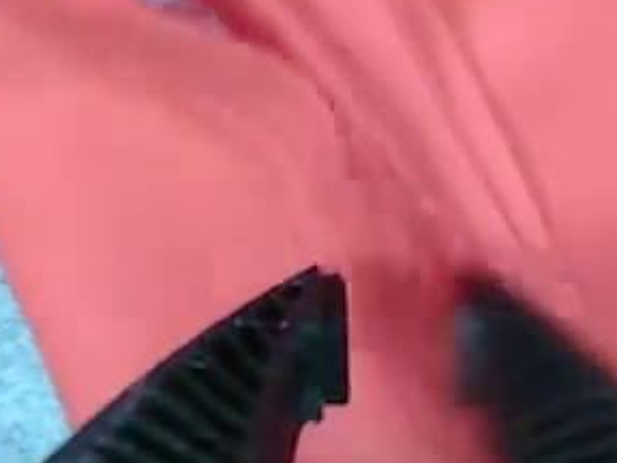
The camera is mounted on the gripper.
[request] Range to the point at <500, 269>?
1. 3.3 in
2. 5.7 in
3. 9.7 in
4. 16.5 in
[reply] 2. 5.7 in
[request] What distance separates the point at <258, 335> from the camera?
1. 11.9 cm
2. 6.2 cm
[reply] 1. 11.9 cm
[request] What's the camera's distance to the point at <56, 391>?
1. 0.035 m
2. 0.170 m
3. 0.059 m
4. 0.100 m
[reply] 2. 0.170 m
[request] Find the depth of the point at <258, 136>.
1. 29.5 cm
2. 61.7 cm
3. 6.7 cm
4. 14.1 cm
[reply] 4. 14.1 cm
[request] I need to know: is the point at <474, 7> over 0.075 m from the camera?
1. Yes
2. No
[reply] 1. Yes
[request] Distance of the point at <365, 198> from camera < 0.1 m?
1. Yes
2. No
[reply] 2. No
